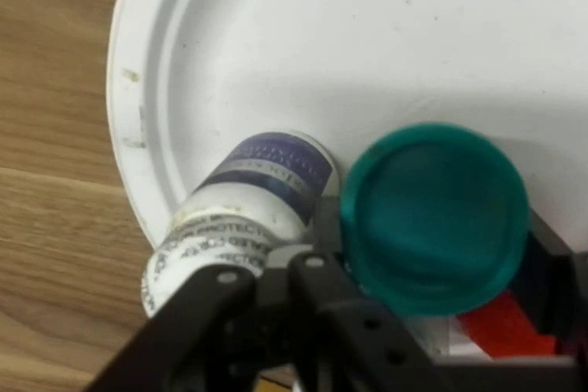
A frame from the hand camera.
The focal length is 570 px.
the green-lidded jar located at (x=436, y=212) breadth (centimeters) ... 4.9
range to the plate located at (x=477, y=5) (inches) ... 7.5
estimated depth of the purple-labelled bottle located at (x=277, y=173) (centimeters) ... 16.7
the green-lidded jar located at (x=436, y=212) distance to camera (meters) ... 0.150
